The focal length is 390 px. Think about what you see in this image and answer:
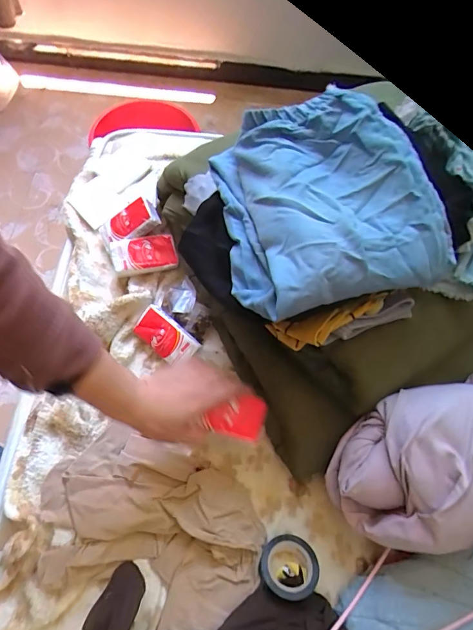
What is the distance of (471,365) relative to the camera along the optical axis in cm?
50.0

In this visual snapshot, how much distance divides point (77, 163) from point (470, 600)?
1373 millimetres

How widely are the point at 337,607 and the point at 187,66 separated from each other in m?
1.50

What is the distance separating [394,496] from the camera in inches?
16.96

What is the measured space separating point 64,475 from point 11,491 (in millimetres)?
71

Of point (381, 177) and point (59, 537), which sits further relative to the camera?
point (59, 537)

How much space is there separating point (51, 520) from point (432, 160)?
26.81 inches

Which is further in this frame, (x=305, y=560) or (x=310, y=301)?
(x=305, y=560)

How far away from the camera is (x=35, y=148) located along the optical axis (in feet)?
4.22

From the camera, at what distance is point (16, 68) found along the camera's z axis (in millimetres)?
1372

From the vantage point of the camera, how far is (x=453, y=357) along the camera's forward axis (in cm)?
49.2

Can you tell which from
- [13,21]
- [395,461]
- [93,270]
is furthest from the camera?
[13,21]

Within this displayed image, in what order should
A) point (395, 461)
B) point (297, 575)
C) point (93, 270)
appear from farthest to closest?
point (93, 270) → point (297, 575) → point (395, 461)

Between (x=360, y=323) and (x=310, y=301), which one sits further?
(x=360, y=323)

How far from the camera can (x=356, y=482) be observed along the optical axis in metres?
0.42

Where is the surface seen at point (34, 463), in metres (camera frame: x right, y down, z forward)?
(-0.271, 0.199, 0.524)

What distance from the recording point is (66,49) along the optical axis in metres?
1.36

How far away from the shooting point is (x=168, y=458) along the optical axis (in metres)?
0.52

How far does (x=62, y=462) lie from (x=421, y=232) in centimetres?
52.6

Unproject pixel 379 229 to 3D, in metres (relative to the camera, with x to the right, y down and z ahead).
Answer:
(0.149, -0.089, 0.406)

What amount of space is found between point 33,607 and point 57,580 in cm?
3.6

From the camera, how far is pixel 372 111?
433 mm

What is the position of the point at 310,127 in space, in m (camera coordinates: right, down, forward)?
(0.085, -0.214, 0.446)
